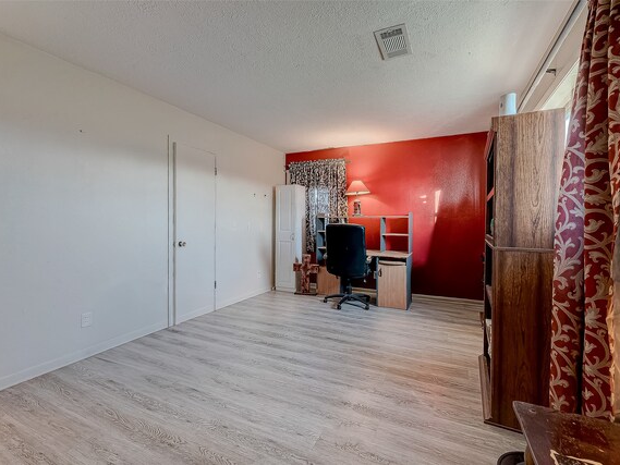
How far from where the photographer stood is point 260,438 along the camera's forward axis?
157 cm

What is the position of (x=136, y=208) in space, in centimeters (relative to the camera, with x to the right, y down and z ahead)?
(-172, -24, 288)

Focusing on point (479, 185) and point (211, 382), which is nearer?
point (211, 382)

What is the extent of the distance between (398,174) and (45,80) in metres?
4.14

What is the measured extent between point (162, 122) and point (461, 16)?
9.33ft

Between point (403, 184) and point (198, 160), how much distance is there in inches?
117

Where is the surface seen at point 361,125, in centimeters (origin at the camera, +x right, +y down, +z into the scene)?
(67, -140, 384)

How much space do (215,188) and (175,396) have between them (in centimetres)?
254

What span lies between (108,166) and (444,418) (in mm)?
3246

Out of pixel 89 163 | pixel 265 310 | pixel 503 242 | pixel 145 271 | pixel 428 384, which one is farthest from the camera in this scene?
pixel 265 310

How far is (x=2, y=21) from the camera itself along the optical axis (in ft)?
6.16

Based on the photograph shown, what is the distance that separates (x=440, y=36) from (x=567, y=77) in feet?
3.10

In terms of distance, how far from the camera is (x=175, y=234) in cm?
329

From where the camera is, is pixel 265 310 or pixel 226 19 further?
pixel 265 310

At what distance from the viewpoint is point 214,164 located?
3.79 m

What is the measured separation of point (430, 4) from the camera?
174 centimetres

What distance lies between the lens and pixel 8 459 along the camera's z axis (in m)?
1.43

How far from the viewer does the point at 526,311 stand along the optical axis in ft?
5.10

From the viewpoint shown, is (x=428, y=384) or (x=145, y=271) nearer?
(x=428, y=384)

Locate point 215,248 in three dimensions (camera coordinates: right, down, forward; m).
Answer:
(-1.25, 0.21, 3.84)

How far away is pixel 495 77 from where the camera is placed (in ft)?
8.45

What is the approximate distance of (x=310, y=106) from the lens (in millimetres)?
3193

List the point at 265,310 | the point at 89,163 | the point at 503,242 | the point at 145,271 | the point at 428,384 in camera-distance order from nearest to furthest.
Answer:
1. the point at 503,242
2. the point at 428,384
3. the point at 89,163
4. the point at 145,271
5. the point at 265,310
